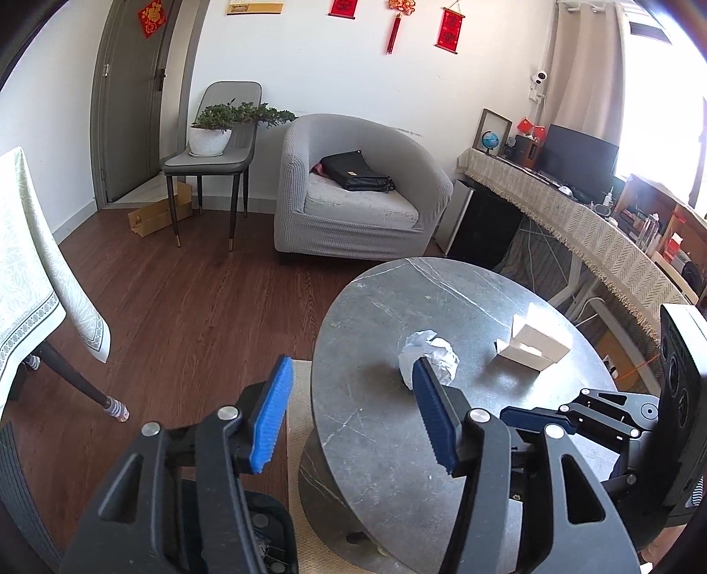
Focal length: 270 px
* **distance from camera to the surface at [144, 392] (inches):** 23.4
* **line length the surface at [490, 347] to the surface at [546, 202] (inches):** 40.3
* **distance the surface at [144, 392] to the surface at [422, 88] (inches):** 75.4
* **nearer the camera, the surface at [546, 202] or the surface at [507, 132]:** surface at [546, 202]
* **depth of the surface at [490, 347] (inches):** 11.6
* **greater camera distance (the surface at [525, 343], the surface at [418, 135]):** surface at [418, 135]
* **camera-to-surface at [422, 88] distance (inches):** 47.8
